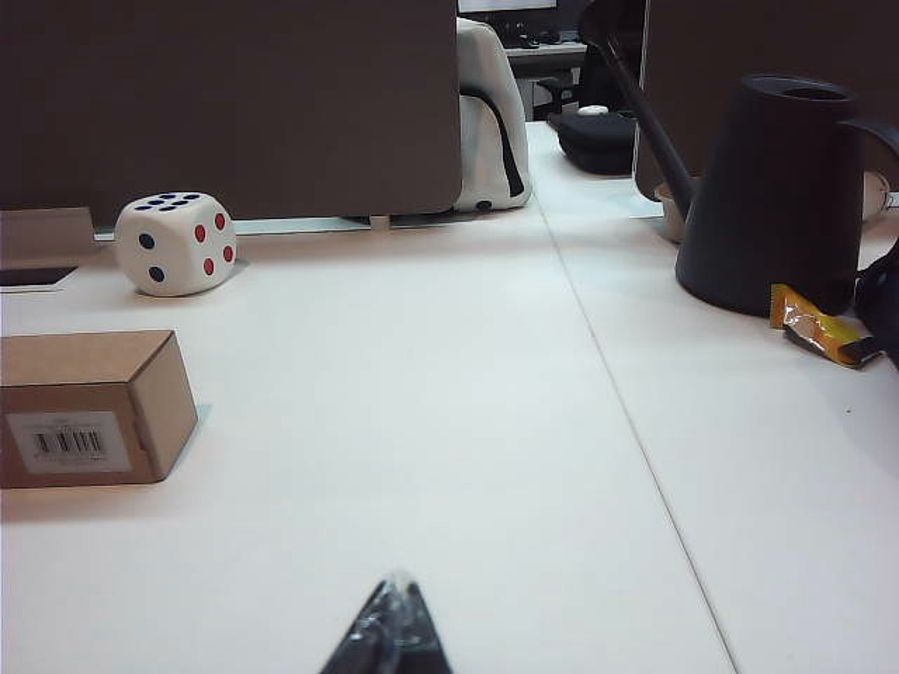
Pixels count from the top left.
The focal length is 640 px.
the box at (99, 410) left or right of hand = left
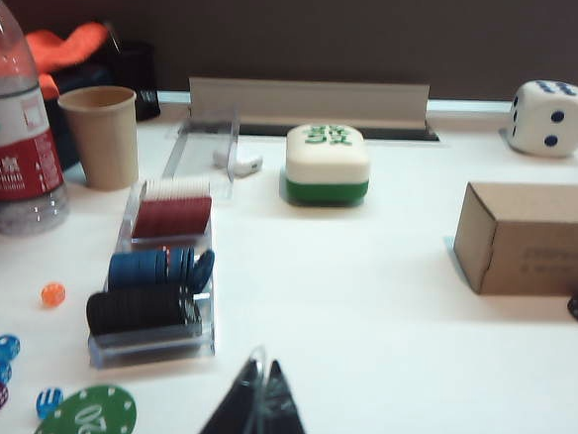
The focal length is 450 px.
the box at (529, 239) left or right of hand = right
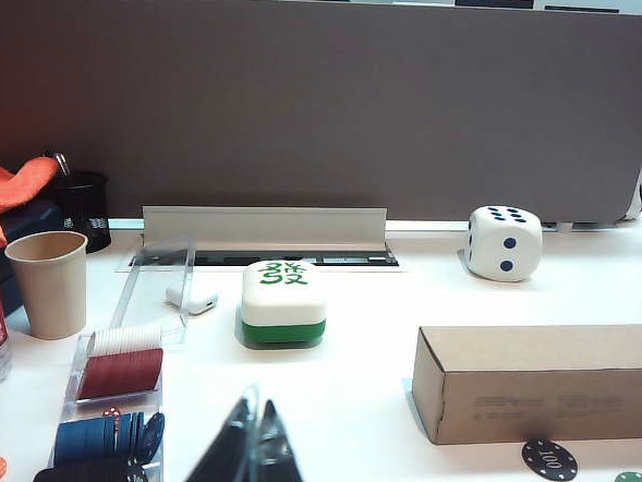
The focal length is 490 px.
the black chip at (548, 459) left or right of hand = right
